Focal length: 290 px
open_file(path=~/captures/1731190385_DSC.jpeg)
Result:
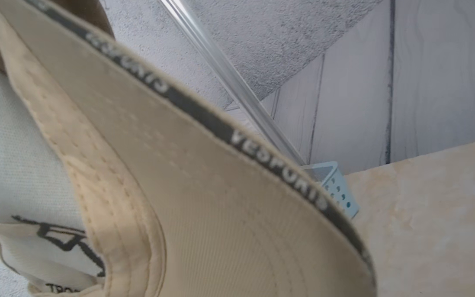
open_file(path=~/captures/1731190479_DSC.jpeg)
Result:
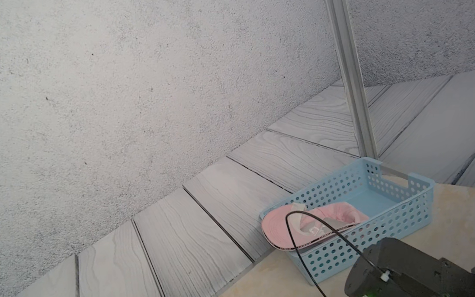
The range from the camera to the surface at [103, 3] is 0.659 metres.
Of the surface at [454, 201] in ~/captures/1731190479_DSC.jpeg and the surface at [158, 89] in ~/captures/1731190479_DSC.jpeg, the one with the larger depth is the surface at [158, 89] in ~/captures/1731190479_DSC.jpeg.
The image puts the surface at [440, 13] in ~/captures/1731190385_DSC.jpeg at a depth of 0.436 metres.
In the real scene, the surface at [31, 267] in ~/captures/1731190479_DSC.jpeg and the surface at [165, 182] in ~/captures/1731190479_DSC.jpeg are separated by 0.388 metres, point to point.
